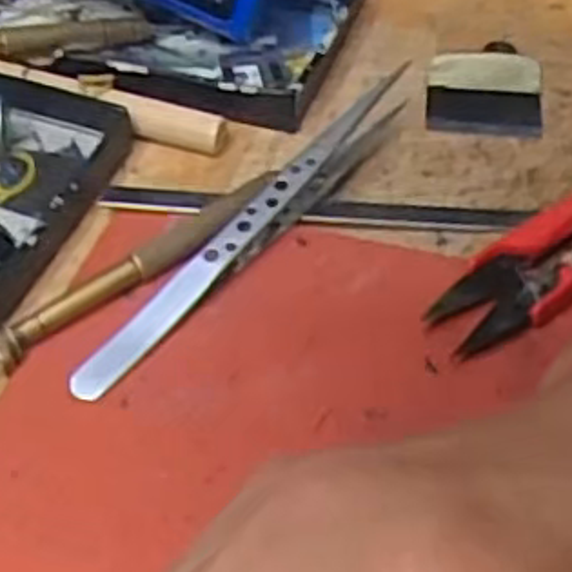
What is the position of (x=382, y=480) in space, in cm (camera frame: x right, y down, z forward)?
(1.4, 2.8, 15.4)

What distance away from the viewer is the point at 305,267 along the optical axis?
0.277 metres

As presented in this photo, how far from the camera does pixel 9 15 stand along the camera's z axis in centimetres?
35.0

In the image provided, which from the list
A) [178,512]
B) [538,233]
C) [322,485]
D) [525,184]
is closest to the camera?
[322,485]

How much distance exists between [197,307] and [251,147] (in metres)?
0.070

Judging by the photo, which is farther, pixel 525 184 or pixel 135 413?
pixel 525 184

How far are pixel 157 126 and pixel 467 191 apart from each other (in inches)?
3.73

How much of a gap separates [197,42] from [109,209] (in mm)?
83

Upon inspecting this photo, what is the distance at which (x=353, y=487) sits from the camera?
15.3 centimetres

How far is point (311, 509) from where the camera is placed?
152 millimetres

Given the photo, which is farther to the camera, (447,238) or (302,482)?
(447,238)

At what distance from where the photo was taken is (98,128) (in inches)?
12.38

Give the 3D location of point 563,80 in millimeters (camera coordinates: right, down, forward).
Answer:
(89, -66, 332)

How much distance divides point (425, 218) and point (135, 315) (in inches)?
3.41

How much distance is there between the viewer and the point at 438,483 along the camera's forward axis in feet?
0.498

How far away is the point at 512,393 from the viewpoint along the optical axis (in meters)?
0.250

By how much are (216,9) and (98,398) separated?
140mm

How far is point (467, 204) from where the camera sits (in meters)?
0.300

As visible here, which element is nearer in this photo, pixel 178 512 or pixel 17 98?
pixel 178 512

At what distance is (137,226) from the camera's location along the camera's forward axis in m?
0.289

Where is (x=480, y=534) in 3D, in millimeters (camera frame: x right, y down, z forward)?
(26, 33, 141)

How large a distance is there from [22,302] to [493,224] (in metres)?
0.131

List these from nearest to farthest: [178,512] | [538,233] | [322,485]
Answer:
[322,485] → [178,512] → [538,233]
